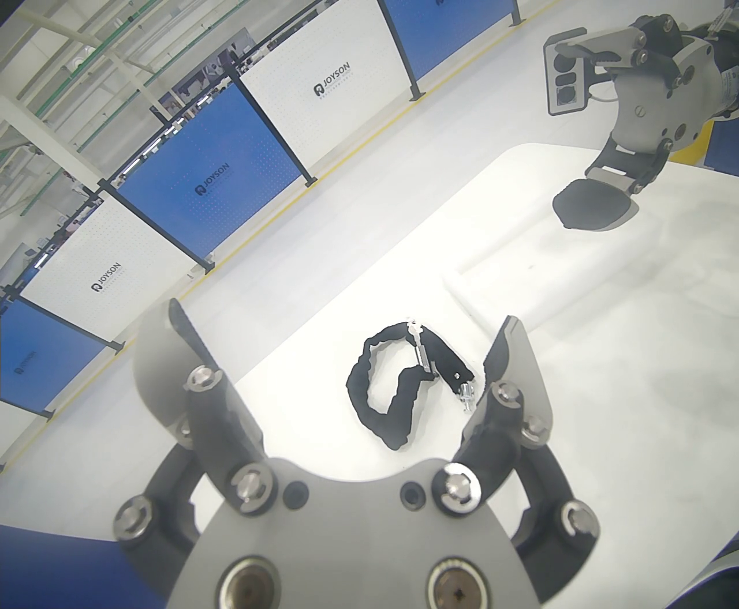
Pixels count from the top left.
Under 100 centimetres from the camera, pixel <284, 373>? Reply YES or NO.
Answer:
YES
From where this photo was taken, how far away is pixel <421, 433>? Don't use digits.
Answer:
Thirty-six centimetres
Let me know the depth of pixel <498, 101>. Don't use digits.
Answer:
Two hundred eight centimetres
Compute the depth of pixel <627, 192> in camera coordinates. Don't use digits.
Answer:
Twenty centimetres
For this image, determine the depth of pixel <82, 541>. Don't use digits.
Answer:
Sixty-seven centimetres
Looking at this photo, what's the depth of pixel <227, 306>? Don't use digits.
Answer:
Two hundred thirty-six centimetres
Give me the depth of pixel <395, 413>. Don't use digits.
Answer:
Thirty-six centimetres
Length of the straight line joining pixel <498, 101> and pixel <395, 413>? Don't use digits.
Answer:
Two hundred sixty-six centimetres
